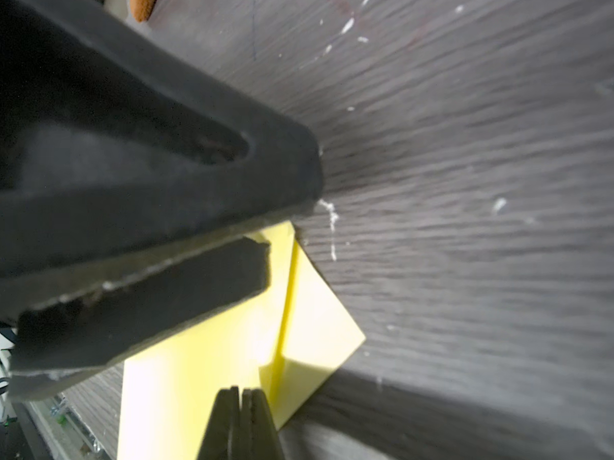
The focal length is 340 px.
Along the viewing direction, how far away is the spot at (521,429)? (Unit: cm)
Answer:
6.6 cm
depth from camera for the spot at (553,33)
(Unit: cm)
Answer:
7.1 cm
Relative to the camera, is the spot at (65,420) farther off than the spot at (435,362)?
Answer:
Yes
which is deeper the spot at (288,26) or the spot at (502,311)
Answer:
The spot at (288,26)
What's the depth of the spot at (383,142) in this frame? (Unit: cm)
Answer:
9.2 cm
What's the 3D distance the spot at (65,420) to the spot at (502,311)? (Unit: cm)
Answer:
28.1 cm
